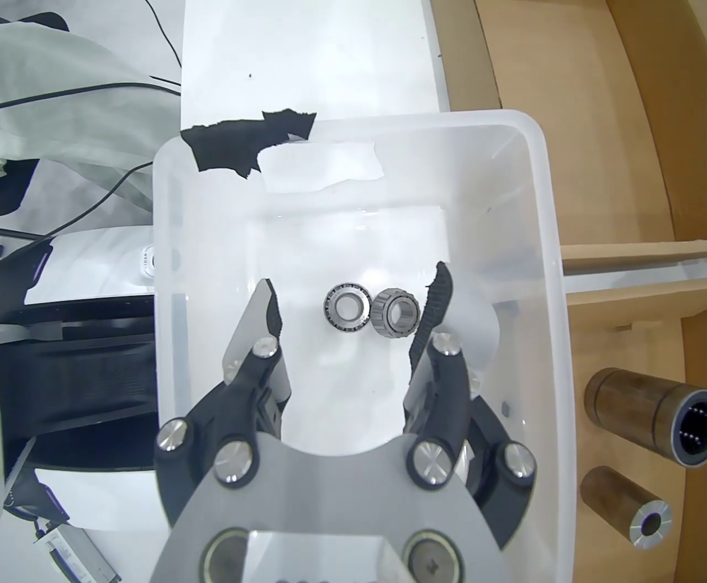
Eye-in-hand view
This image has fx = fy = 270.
point (572, 150) depth from viewpoint (inches) ... 8.6
Distance (point (156, 104), point (143, 154)) (inches) ... 3.8
true distance point (572, 150) to point (541, 97) (inches) ... 2.2
point (91, 366) camera range (inches) ... 18.6
depth to point (536, 218) (inches) ... 5.0
point (541, 97) range from camera (inches) ... 8.8
